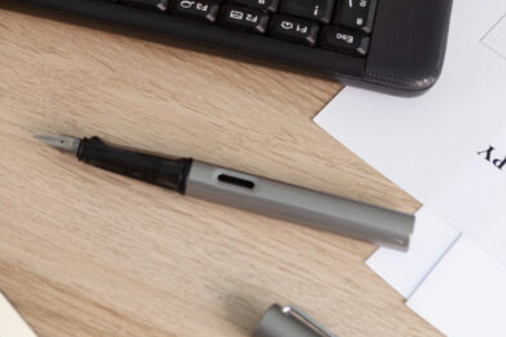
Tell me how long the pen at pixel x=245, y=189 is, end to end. Best guess, 5.0 inches.
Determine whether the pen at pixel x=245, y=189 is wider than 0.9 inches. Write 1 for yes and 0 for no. 0
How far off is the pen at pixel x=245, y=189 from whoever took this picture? It's roughly 21.1 inches from the lens.
